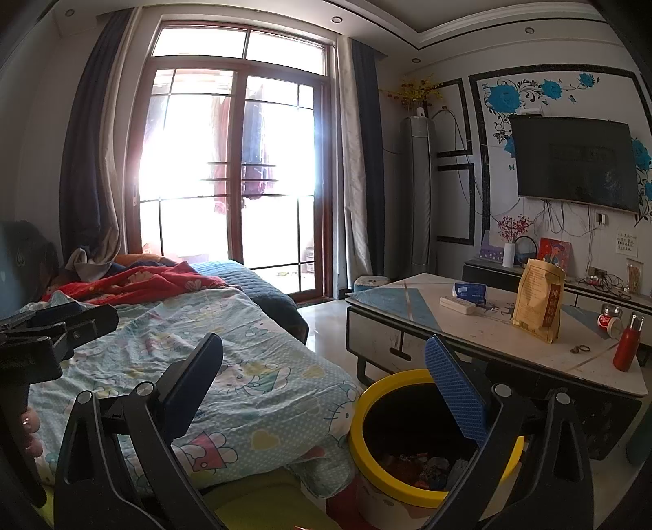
The segment joining the red blanket @ 134,285 and the tan paper bag @ 538,301 has a length of 1.25 m.
The estimated depth of the red blanket @ 134,285 from the camera is 0.58 m.
Of the two, the point at 187,99 and the white power strip @ 456,305, the farther is the point at 187,99.
The camera depth at the yellow-rimmed trash bin @ 368,411 is 0.33 m.
